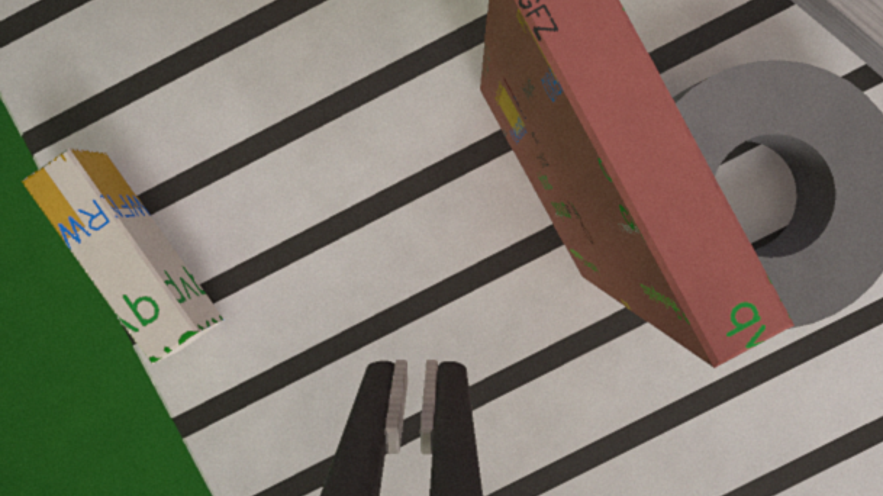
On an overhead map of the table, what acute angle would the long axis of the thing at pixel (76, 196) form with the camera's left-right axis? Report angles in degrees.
55 deg
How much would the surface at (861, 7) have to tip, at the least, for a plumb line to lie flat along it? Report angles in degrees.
90 deg
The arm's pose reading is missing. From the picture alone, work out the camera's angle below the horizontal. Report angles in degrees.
85 deg
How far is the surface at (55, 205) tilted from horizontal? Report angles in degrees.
0 deg
